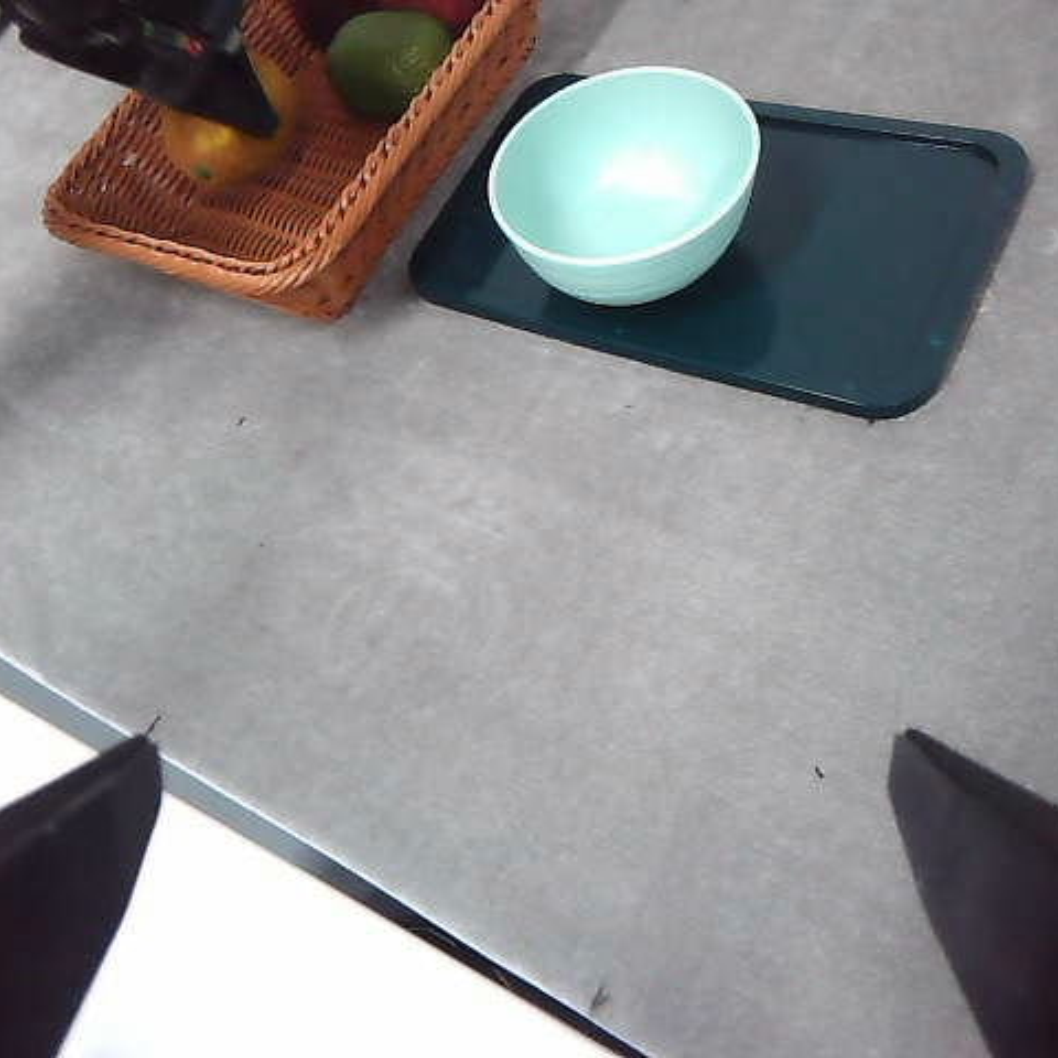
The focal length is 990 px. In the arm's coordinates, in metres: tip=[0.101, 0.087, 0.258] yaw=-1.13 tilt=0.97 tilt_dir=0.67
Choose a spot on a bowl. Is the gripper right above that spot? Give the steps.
Bowl: at (622, 177)
Going straight down, the gripper lands at: (753, 1009)
Gap right in the picture ≈ -0.019 m
Gap up in the picture ≈ 0.366 m
Picture right, in the arm's axes = (cos(yaw), sin(yaw)) = (cos(-1.13), sin(-1.13)) = (0.427, -0.904)
Picture up, in the arm's axes = (-sin(yaw), cos(yaw)) = (0.904, 0.427)
Move = gap right · picture right + gap up · picture up = -0.019 · (0.427, -0.904) + 0.366 · (0.904, 0.427) = (0.323, 0.173) m
Goal = tip + move = (0.101, 0.087) + (0.323, 0.173) = (0.424, 0.260) m
Distance to move = √(0.323² + 0.173²) = 0.366 m
Lined up (within 0.02 m)? 0.366 ≥ 0.02, so no
